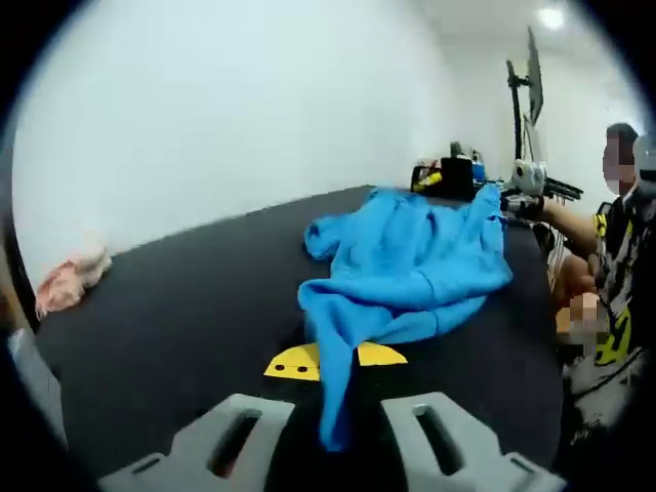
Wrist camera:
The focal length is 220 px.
Estimate the camera's range to the table at (185, 308). Report lengths in centimetres. Answer in a sentence.
=> Measured from the camera, the table at (185, 308) is 17.9 centimeters away.
The spot at pixel (397, 159) vs the spot at pixel (171, 132): how much deeper into the scene is the first? Report lengths in centimetres. Answer in a sentence.
=> The extra depth of the spot at pixel (397, 159) over the spot at pixel (171, 132) is 74.0 centimeters.
Compute the depth of the spot at pixel (498, 144) in camera coordinates. Report lengths in centimetres. Answer in a sentence.
=> In this image, the depth of the spot at pixel (498, 144) is roughly 162.4 centimeters.
Looking at this photo, what's the depth of the spot at pixel (401, 156)? Report lengths in centimetres. Answer in a sentence.
=> Looking through the camera, the spot at pixel (401, 156) is about 113.8 centimeters away.
Which would the camera see as farther away: the spot at pixel (305, 83) or the spot at pixel (304, 268)? Answer in a sentence.
=> Of the spot at pixel (305, 83) and the spot at pixel (304, 268), the one sitting further away is the spot at pixel (305, 83).
Find the distance between the spot at pixel (424, 162) and the camera. Report lengths in centimetres. Answer in a sentence.
=> The estimated depth of the spot at pixel (424, 162) from the camera is 128.4 centimeters.
How far apart, point to point, are the spot at pixel (424, 162) and the table at (185, 308)? Report lengths in centimetres. Answer in a sentence.
=> The spot at pixel (424, 162) and the table at (185, 308) are 148.5 centimeters apart.
